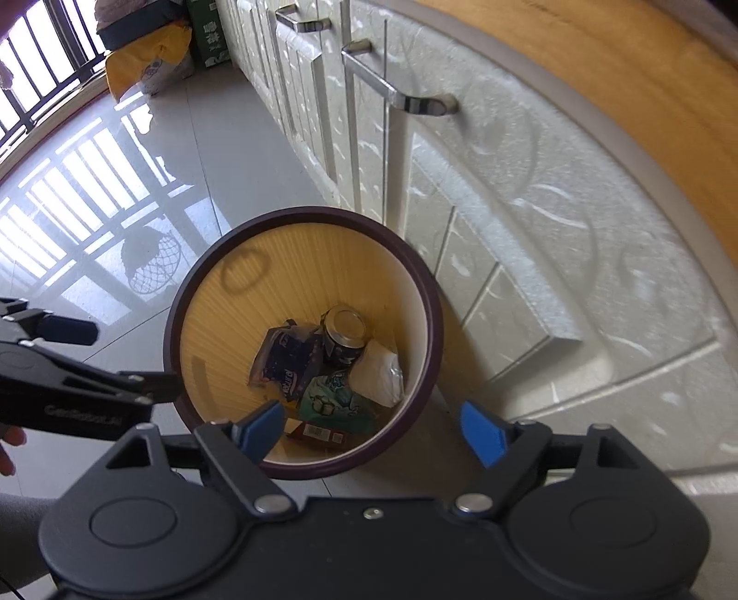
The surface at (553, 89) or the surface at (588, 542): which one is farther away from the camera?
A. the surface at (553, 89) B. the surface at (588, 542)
A
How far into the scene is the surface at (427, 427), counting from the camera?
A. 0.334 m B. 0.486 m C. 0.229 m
B
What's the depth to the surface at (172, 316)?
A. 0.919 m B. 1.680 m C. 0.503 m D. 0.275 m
D
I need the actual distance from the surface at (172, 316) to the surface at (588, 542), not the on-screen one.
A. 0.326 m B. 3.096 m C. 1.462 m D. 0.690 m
A
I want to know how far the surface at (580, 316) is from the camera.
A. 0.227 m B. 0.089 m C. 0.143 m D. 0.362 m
C
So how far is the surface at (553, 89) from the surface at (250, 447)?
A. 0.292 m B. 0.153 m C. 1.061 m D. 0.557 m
B
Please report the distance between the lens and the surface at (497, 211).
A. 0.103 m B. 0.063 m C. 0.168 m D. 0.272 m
C
